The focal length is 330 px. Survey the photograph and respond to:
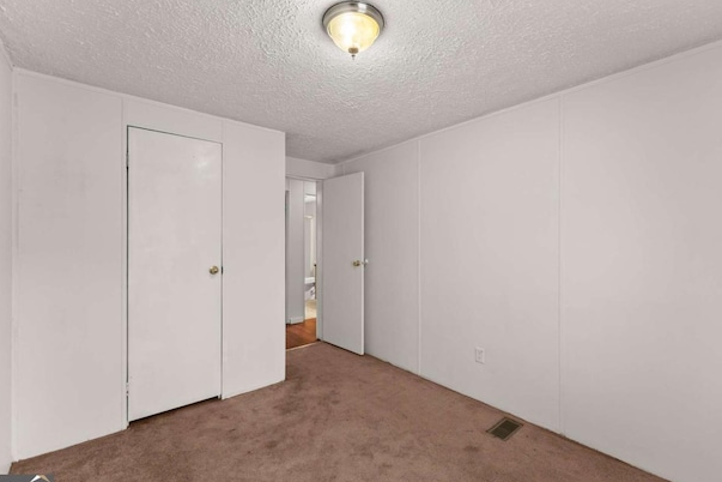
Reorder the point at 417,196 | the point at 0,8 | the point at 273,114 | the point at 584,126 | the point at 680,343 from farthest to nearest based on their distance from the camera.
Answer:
the point at 417,196, the point at 273,114, the point at 584,126, the point at 680,343, the point at 0,8

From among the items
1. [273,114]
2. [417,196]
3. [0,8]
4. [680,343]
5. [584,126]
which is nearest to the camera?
[0,8]

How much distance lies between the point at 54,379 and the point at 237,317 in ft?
3.90

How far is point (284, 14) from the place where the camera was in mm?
1523

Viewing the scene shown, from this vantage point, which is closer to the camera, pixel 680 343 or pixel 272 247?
pixel 680 343

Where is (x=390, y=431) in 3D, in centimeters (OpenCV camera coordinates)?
(21, 133, 232)

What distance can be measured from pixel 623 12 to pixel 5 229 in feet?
10.9

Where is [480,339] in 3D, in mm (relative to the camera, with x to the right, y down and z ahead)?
(1002, 828, 2774)

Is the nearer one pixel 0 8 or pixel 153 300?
pixel 0 8

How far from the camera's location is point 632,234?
200 cm

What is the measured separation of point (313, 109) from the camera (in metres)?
2.62

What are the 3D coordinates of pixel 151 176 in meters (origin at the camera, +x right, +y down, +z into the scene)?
(-1.55, -0.47, 2.45)

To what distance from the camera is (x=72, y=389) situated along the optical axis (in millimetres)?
2136

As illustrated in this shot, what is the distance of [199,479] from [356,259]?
8.01 ft

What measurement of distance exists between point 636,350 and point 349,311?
2673 millimetres

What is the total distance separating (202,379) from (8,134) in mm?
2037

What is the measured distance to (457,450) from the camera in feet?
6.90

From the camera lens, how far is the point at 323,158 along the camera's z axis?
4184 millimetres

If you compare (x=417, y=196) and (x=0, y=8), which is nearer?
(x=0, y=8)

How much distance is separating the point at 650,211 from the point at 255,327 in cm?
298

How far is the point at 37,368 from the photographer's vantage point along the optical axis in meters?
2.04

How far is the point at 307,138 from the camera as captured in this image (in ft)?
10.9

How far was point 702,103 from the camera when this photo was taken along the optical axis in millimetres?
1780
